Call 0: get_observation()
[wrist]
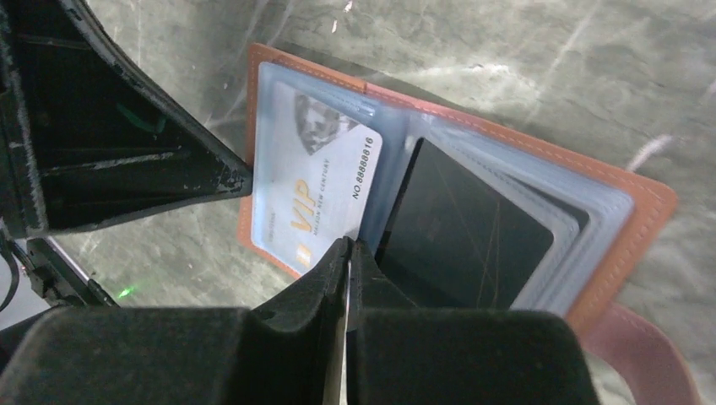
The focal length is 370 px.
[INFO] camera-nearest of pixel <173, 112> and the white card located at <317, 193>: pixel <173, 112>
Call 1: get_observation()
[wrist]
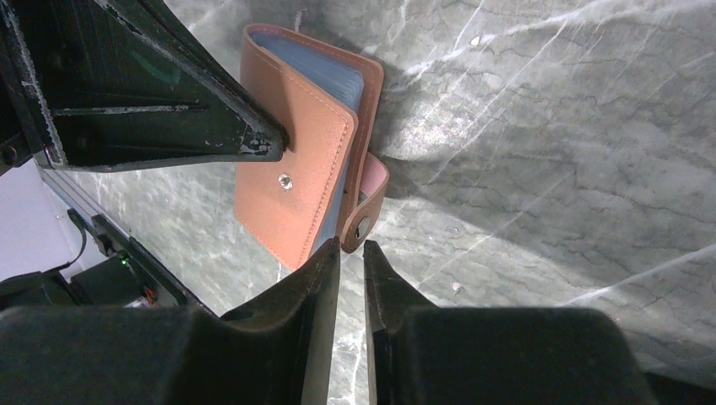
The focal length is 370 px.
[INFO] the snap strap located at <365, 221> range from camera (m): 0.165
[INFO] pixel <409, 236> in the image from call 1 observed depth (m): 0.182
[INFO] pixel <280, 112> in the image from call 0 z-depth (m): 0.153
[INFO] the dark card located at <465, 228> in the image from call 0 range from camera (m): 0.125
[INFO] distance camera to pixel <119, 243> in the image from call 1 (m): 0.458
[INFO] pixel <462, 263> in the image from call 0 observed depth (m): 0.128
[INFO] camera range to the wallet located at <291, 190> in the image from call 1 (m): 0.176
